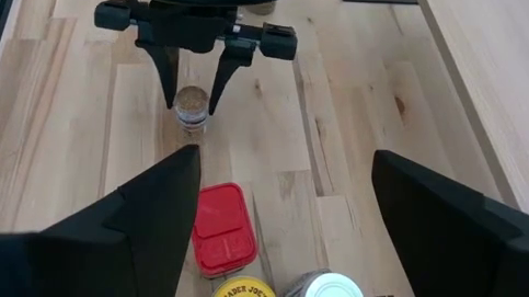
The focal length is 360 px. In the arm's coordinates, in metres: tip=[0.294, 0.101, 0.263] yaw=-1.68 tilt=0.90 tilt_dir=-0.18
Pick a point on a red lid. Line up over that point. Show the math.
Red lid: pixel (223, 238)
Spot straight below the gripper: (246, 252)
Error right in the picture ≈ -0.017 m
Error up in the picture ≈ 0.010 m
Picture right, in the arm's axes = (cos(yaw), sin(yaw)) = (cos(-1.68), sin(-1.68)) = (-0.109, -0.994)
Picture up, in the arm's axes = (-sin(yaw), cos(yaw)) = (0.994, -0.109)
Move = error right × picture right + error up × picture up = -0.017 × (-0.109, -0.994) + 0.010 × (0.994, -0.109) = (0.012, 0.016) m
Goal = tip + move = (0.294, 0.101) + (0.012, 0.016) = (0.306, 0.117) m
Length of the move = √(0.012² + 0.016²) = 0.02000 m
Lined up before moving (within 0.02 m)? 0.02000 ≥ 0.02, so no
